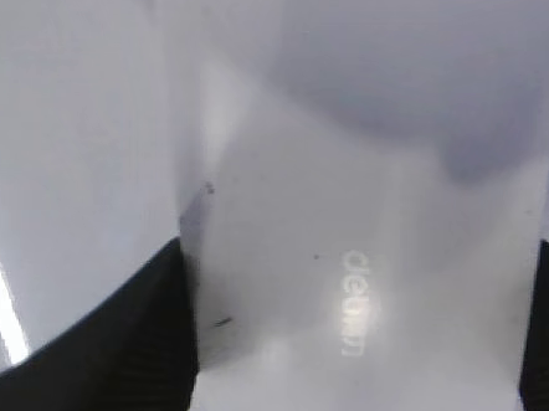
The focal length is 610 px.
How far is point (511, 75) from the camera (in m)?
0.092
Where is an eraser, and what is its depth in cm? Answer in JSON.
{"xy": [359, 121], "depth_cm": 9.5}
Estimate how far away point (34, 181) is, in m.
0.143
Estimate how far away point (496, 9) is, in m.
0.089
